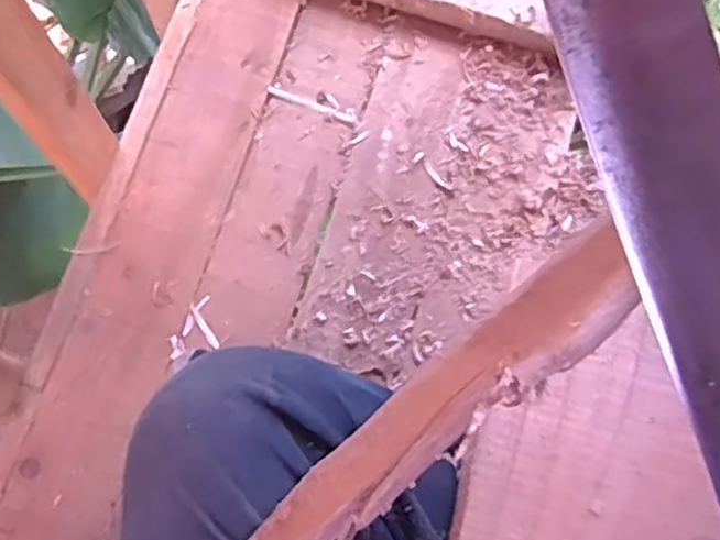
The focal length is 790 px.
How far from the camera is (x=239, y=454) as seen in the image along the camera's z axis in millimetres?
385

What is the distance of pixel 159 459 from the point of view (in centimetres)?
39.6

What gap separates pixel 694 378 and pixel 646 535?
0.612ft

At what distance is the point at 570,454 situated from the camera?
435mm

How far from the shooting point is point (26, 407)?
2.018ft

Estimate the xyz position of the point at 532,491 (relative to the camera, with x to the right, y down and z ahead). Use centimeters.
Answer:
(9.1, 11.7, 42.4)

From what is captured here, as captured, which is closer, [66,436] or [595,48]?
[595,48]

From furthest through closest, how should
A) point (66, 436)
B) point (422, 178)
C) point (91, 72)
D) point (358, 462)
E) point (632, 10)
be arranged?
point (91, 72) → point (422, 178) → point (66, 436) → point (358, 462) → point (632, 10)

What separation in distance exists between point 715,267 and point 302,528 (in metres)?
0.20

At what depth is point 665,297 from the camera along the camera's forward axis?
0.873ft

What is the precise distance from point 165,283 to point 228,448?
28.6 cm

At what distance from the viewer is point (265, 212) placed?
0.66m

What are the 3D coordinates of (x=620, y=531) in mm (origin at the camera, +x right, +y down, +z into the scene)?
(136, 137, 421)

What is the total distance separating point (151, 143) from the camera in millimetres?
670

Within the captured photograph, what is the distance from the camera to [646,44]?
0.25 m

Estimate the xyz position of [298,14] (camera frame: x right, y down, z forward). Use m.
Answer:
(-0.055, -0.230, 0.704)

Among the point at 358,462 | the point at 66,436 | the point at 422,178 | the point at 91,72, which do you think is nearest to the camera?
the point at 358,462

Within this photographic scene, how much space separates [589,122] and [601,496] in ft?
0.80

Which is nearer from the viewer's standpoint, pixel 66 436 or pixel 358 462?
pixel 358 462

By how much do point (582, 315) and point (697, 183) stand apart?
0.06m

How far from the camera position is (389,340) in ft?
2.11

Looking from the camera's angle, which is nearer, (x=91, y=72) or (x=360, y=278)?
(x=360, y=278)

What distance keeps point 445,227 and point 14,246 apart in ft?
2.77
